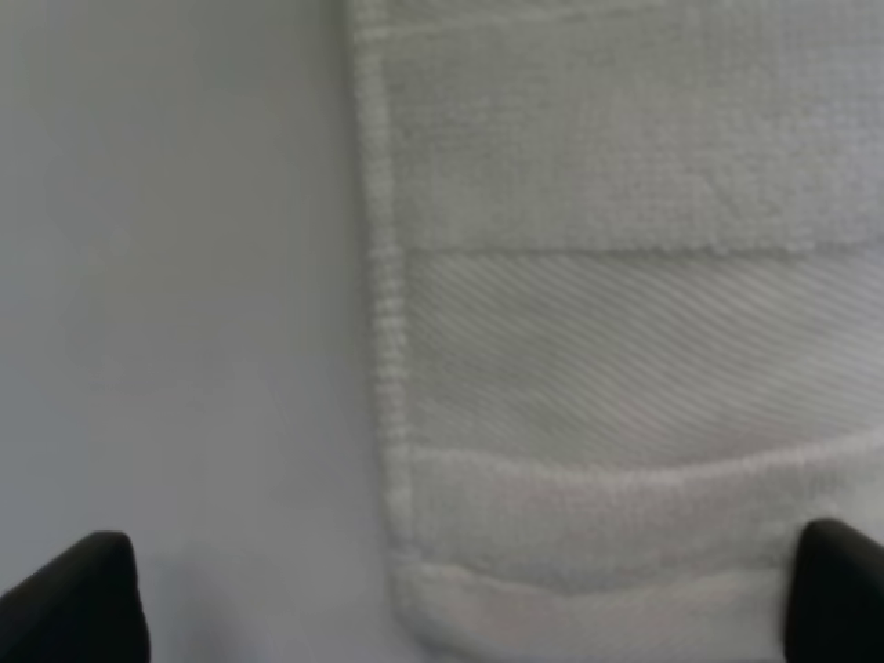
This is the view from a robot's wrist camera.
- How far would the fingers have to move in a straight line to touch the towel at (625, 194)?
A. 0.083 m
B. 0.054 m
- B.
